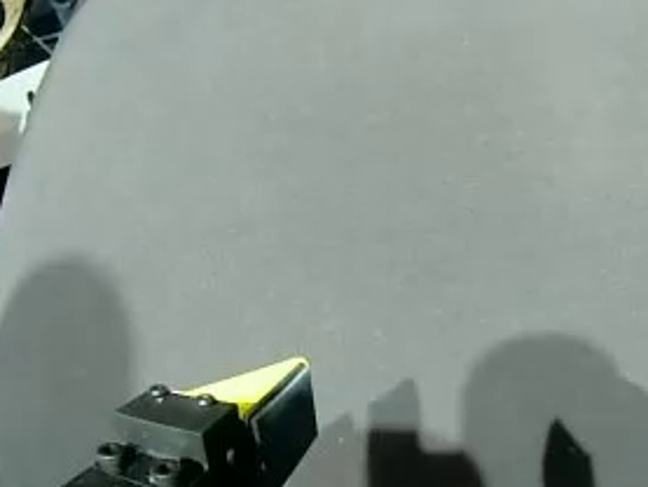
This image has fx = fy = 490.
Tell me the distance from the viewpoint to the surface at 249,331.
Around 9.3 in
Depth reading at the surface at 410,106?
Around 10.4 in
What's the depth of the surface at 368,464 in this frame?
Around 7.8 in
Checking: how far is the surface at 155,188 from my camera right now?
Around 11.3 in
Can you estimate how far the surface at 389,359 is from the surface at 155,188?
Around 6.6 in
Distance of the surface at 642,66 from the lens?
Around 9.4 in
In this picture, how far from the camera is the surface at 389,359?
Around 8.5 in
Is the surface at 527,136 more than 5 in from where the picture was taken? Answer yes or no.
Yes
